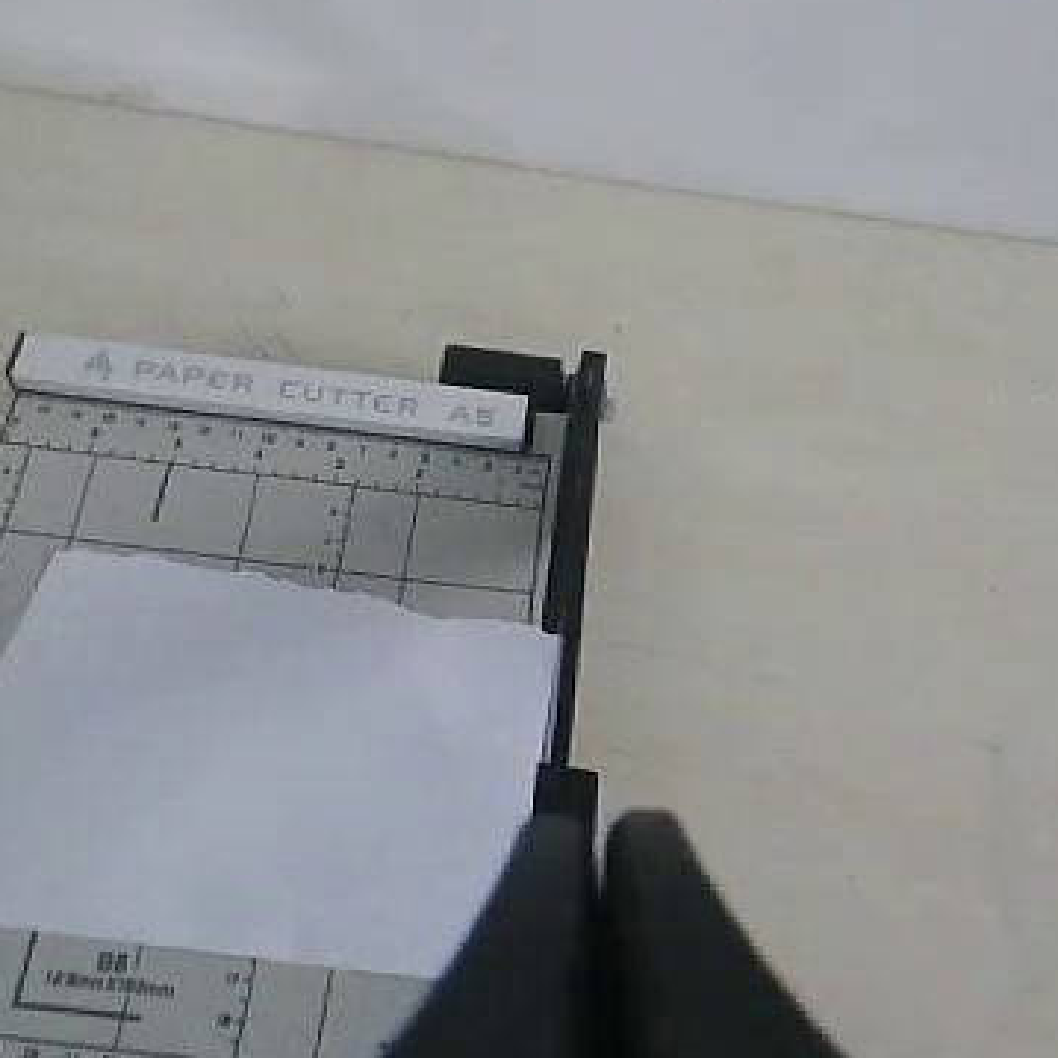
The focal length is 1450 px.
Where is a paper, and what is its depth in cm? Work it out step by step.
Position in the image: (204, 761)
Edges: (193, 948), (242, 574)
Span in the image = √((242 - 193)² + (948 - 574)²) = 377 px
Actual span ≈ 10.9 cm
Distance = focal length · actual span / span in the image = 1450 · 10.9 / 377 = 41.9 cm
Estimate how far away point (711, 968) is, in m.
0.09
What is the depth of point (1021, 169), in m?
0.55
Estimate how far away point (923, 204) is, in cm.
56.8
